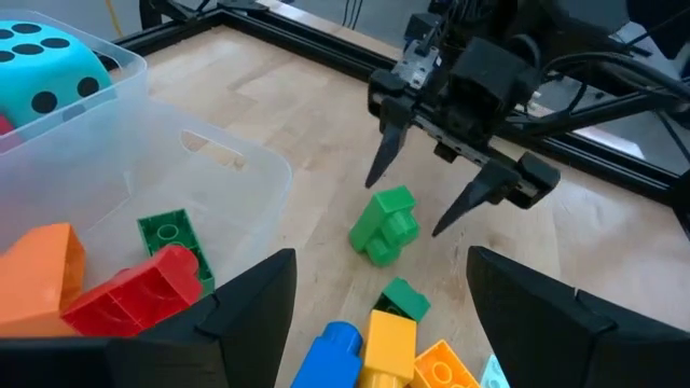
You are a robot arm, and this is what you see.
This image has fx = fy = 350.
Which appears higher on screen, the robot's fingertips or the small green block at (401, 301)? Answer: the robot's fingertips
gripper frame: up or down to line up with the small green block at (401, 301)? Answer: down
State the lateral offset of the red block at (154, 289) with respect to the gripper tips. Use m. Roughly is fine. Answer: left by 0.12 meters
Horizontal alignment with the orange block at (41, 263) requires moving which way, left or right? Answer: left
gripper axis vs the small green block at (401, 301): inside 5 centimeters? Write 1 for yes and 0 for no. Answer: 0
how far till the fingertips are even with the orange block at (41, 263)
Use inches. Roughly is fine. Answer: approx. 3 inches
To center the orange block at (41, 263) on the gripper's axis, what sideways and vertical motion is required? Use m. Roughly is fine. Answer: left by 0.19 meters and down by 0.05 meters
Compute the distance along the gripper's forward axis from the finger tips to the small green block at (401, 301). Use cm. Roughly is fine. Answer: approx. 11 centimeters
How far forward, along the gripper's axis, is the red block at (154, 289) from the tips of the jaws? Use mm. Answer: approx. 67 millimeters
